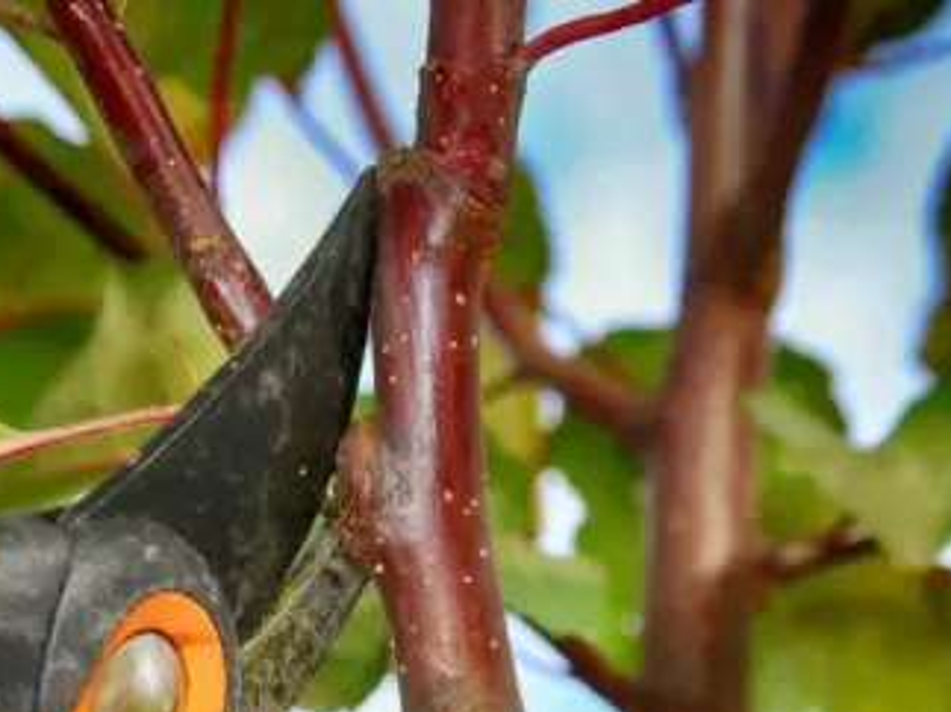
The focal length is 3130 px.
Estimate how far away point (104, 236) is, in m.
0.463
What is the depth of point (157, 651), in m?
0.284
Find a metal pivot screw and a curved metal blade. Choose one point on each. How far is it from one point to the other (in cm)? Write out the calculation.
Metal pivot screw: at (136, 704), depth ≈ 28.0 cm
Curved metal blade: at (260, 425), depth ≈ 29.9 cm
Difference across the image ≈ 2.7 cm
Depth difference = 29.9 - 28.0 = 1.9 cm
Distance = √(difference across the image² + depth difference²) = √(2.7² + 1.9²) = 3.3 cm
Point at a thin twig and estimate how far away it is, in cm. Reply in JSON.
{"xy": [39, 169], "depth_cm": 45.5}
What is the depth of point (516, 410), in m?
0.537
